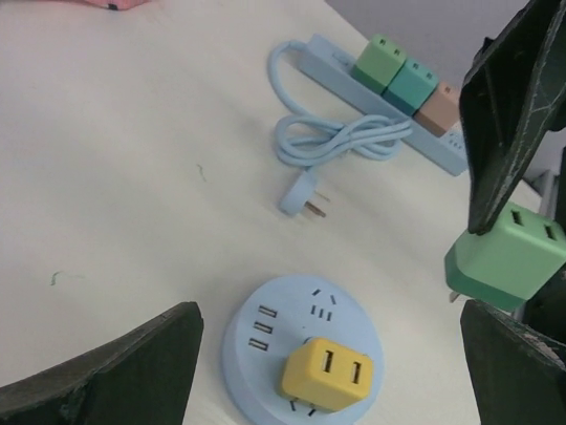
What distance separates the yellow plug from the camera in m? Just the number.
0.243
How far apart are the round blue socket hub at (298, 309) and the yellow plug at (328, 372) in real space, point to point in m? Just the number.
0.072
Any idea how wide the yellow plug is in m? Just the number.
0.050
Hey, how wide's the round blue socket hub at (298, 309) in m? Just the number.
0.104
